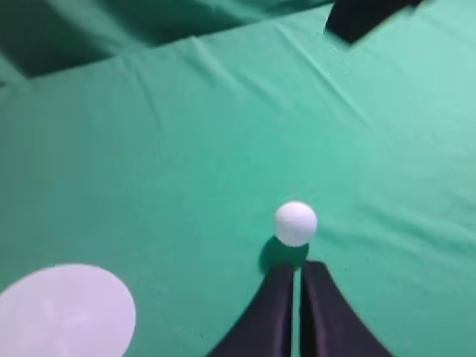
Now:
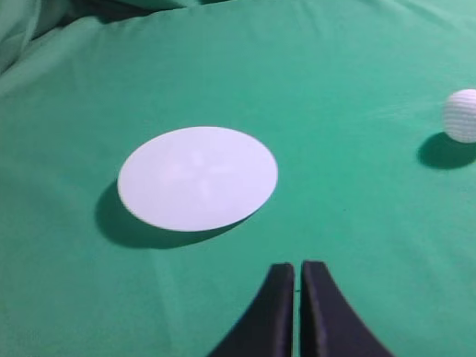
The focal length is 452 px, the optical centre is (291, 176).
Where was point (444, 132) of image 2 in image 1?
[278, 239]
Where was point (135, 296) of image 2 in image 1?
out of view
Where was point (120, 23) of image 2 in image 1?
out of view
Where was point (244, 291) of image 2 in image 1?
out of view
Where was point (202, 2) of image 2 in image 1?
[27, 74]
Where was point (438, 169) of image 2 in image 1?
hidden
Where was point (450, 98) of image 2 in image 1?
[278, 213]
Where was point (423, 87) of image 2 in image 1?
[259, 183]
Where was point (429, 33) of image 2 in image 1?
[260, 114]
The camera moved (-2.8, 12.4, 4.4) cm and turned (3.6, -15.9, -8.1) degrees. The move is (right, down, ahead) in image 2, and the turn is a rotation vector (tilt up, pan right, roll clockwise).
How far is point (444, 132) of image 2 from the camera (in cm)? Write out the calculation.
Match in image 1: (278, 239)
Lens distortion: small
Without the rotation = (278, 239) rotated by (-3.6, 15.9, 8.1) degrees = (395, 277)
Disparity in y = 277 - 132 = 145 px
Pixels from centre = 277 - 176 = 101 px
Depth = (focal length · move down - pixels from centre · move ahead) / disparity = (452 · 12.4 - 101 · 4.4) / 145 = (5604.8 - 444.4) / 145 = 5160.4 / 145 = 35.6 cm
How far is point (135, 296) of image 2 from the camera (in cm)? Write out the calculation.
Match in image 1: out of view, so can't triangulate
Estimated depth ≈ 27.6 cm
